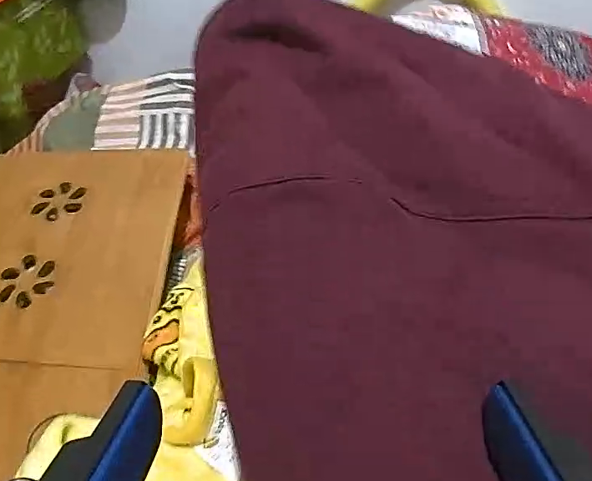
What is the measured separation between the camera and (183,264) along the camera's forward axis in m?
0.55

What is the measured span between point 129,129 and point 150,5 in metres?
0.79

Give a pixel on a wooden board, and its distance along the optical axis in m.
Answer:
[29, 301], 0.499 m

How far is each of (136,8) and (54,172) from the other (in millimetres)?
920

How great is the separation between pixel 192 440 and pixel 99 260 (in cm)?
29.4

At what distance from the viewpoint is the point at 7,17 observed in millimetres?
1030

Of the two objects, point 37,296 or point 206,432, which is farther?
point 37,296

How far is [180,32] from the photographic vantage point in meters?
1.41

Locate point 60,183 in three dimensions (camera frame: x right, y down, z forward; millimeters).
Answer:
(-321, -79, 649)

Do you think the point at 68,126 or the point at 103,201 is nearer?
the point at 103,201

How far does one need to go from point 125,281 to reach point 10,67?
0.91 meters

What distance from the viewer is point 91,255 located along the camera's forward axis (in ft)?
1.79

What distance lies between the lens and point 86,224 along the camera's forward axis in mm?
586

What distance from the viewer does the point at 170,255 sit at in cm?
55.6

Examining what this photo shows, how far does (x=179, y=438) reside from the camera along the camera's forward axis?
0.31 meters

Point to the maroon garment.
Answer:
(447, 251)

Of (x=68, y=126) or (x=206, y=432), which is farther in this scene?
(x=68, y=126)

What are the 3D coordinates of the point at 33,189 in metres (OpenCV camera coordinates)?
(-0.361, -0.072, 0.641)

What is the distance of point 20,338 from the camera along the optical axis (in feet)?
1.53
